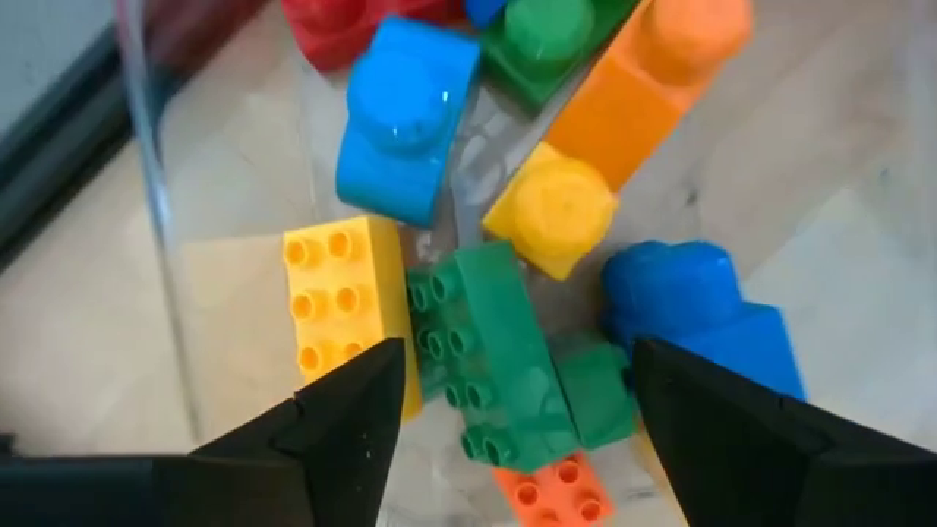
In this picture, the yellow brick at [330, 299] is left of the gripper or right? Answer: Left
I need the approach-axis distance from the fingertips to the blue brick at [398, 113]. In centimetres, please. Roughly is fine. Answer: 4 cm
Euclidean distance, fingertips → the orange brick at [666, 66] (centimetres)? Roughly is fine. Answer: 9 cm
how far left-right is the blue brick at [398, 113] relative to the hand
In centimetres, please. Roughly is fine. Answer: 3 cm left
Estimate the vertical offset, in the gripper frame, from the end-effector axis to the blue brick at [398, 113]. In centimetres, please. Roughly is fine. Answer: 5 cm up
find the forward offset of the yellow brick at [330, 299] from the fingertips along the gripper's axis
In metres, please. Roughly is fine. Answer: 0.04 m
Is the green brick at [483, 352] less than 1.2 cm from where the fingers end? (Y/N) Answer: N
